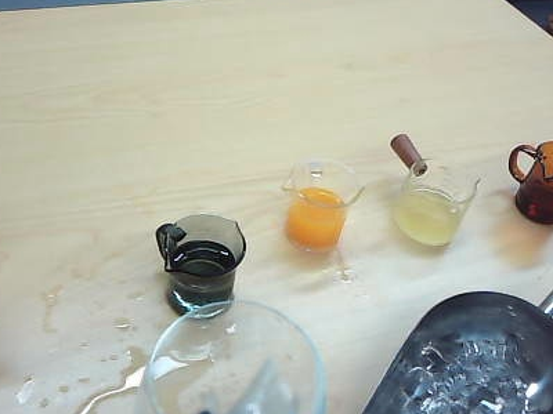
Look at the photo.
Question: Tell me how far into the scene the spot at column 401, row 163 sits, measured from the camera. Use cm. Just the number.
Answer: 65.2

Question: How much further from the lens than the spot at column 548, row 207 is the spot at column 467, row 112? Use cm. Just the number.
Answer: 14.0

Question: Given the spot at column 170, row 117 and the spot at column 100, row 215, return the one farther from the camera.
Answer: spot at column 170, row 117

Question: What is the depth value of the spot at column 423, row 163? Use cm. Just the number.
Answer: 58.5

